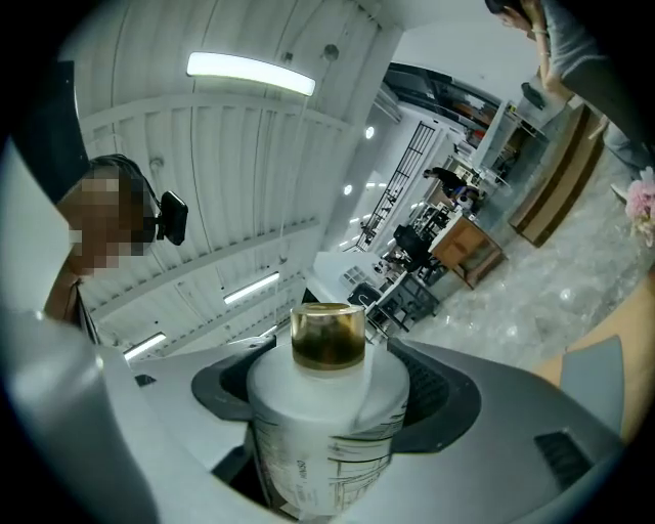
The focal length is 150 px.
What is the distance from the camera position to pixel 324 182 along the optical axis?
266.8 cm

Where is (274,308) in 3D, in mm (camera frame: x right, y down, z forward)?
(-1825, 1495, 4754)

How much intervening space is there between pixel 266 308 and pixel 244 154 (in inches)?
160.40

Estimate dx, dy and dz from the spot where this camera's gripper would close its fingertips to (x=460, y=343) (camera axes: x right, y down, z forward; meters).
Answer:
(1.196, 0.688, 0.965)

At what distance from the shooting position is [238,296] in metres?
2.546

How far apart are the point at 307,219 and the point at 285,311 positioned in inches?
145.67

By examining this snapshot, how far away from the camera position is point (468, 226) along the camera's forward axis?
1314 millimetres

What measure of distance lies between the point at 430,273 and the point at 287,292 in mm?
3793

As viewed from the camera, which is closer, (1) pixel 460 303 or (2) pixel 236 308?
(1) pixel 460 303

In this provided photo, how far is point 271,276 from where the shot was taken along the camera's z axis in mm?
2964

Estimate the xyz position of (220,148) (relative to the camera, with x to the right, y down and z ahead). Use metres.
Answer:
(-1.134, -1.175, 1.167)

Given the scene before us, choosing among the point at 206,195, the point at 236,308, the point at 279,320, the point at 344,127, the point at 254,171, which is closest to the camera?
the point at 206,195

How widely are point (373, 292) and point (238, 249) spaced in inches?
117.70

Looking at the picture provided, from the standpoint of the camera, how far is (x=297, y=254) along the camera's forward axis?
3.711 meters

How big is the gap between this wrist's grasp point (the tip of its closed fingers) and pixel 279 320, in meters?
6.054

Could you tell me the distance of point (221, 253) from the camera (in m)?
1.970

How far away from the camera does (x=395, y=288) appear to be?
229.2cm

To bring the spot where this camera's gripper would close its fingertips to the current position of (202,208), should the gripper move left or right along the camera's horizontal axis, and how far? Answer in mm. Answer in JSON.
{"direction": "left", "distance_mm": 1498}

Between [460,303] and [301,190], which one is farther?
[301,190]

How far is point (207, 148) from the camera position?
1.070m

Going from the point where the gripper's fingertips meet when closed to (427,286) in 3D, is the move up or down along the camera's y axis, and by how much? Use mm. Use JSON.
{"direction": "down", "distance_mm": 343}

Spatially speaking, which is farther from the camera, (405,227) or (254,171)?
(405,227)

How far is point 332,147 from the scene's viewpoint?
217.5 cm

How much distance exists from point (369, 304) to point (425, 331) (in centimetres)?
155.9

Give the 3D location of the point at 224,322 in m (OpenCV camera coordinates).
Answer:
(-2.394, 1.357, 2.948)

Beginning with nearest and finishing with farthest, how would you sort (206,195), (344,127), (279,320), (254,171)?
(206,195) → (254,171) → (344,127) → (279,320)

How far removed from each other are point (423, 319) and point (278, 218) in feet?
9.758
